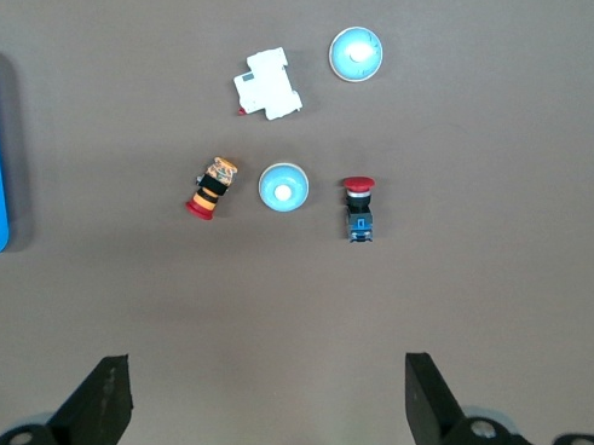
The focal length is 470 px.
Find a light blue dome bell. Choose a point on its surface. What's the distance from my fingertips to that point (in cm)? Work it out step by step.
Where the fingertips would meet: pixel (267, 363), depth ≈ 16.4 cm
Light blue dome bell: pixel (356, 48), depth ≈ 53.5 cm
Forward = object depth - fingertip depth = 53.5 - 16.4 = 37.1 cm
Right of the fingertips ≈ 7.8 cm
Down from the fingertips ≈ -22.5 cm
Straight-line distance = √(forward² + right² + down²) = √(37.1² + 7.8² + (-22.5)²) = 44.1 cm
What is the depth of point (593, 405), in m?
0.681
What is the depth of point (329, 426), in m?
0.692
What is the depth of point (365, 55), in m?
0.535
